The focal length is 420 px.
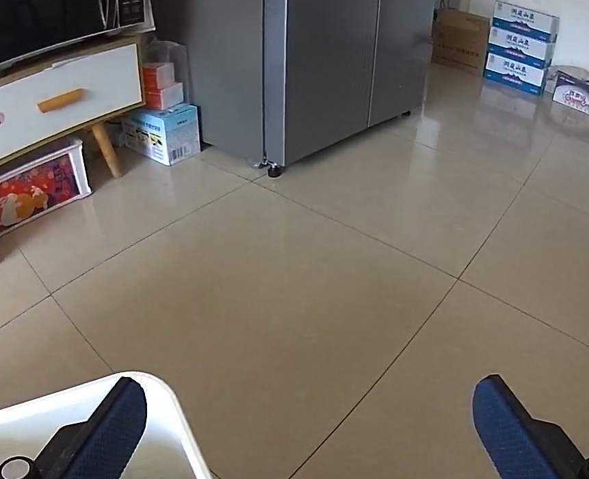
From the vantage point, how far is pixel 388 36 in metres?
1.219

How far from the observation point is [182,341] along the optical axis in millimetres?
677

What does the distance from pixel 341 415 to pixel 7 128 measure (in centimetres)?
92.9

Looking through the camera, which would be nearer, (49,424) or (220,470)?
(49,424)

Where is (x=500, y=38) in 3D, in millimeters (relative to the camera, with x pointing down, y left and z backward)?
(-1289, -1271, -2214)

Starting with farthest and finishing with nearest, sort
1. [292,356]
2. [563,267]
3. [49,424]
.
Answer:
1. [563,267]
2. [292,356]
3. [49,424]

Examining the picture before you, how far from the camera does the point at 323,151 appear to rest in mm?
1279

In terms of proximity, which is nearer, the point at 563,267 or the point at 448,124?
the point at 563,267

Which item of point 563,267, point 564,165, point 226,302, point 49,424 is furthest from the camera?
point 564,165

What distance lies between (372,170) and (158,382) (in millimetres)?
990

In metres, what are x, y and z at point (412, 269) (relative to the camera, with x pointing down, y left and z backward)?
(0.059, -0.241, -0.836)

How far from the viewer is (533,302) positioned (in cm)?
75.3

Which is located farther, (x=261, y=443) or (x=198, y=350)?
(x=198, y=350)

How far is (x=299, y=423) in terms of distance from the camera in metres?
0.557

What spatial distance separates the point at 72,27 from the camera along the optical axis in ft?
2.582

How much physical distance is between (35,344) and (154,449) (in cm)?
45.4

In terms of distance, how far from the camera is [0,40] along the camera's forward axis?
0.659 metres

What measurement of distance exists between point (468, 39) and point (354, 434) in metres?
2.615

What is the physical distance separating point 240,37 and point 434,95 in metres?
1.231

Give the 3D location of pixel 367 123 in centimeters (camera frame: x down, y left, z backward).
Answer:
(-38.2, -23.4, -133.5)

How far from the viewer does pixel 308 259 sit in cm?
85.5

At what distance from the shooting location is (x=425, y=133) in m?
1.455

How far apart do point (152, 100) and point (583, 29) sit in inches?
103.55
